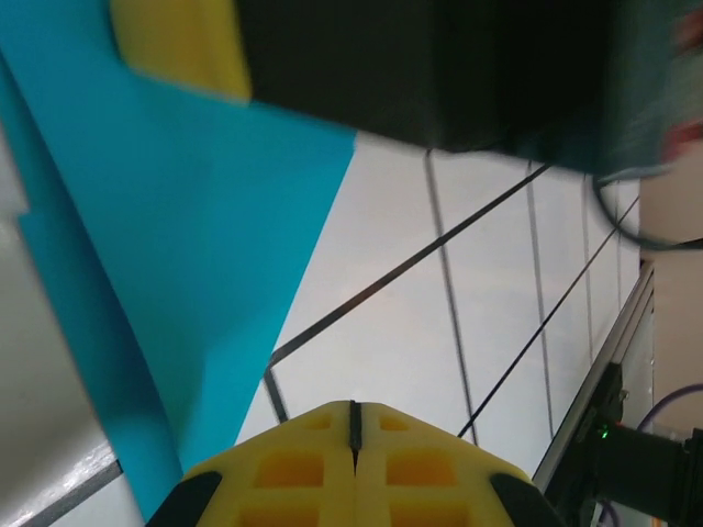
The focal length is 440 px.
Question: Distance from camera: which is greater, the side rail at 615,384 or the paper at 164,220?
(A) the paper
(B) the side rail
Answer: B

